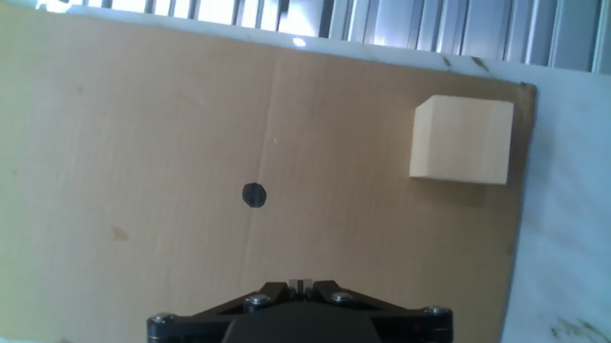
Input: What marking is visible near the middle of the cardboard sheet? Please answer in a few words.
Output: A dark round spot
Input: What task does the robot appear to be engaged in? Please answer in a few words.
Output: Possibly preparing to pick up an object
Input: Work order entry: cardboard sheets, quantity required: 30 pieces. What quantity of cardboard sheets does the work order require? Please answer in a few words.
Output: 30 pieces
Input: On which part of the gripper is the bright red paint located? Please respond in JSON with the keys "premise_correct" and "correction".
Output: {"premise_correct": false, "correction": "The gripper is black; no bright red paint is visible on it."}
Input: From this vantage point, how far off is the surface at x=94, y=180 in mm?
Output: 380 mm.
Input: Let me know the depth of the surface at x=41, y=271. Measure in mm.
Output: 380 mm.
